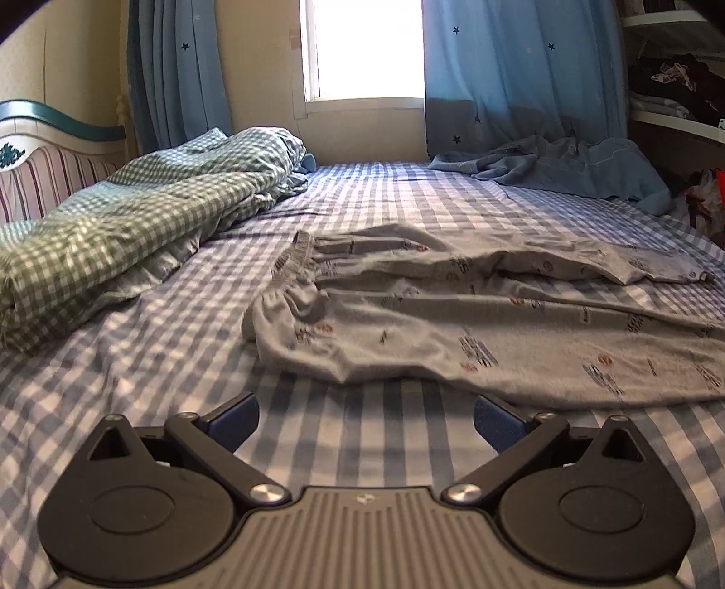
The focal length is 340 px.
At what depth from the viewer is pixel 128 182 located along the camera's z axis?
0.737m

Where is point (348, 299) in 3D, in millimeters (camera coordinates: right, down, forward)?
(-19, -16, 362)

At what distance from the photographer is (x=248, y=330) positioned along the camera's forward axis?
1.051 feet

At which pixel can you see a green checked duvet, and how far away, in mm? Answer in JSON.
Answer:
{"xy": [118, 227], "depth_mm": 416}

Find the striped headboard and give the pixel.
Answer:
(50,172)

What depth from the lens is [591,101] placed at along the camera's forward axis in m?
1.003

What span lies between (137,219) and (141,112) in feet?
3.422

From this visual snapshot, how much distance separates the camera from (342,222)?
2.071 feet

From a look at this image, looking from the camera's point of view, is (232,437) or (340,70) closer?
(232,437)

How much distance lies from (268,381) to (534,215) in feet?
2.145

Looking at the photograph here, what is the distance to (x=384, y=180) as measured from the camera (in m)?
0.979

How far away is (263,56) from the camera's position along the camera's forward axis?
3.360 feet

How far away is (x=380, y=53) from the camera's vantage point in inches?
42.62

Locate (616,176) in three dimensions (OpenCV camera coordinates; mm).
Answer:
(915, -506, 906)

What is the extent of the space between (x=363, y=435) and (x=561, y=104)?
5.100 ft

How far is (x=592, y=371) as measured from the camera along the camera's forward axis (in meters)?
0.258

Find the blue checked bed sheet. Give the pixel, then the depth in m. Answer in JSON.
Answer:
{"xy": [181, 335], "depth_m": 0.337}

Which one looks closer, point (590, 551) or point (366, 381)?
point (590, 551)

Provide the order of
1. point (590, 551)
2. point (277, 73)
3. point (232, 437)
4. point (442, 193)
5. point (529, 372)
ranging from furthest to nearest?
point (277, 73) > point (442, 193) > point (529, 372) > point (232, 437) > point (590, 551)

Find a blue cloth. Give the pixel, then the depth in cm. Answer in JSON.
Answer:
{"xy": [567, 163], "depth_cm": 103.1}

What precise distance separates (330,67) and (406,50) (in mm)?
329
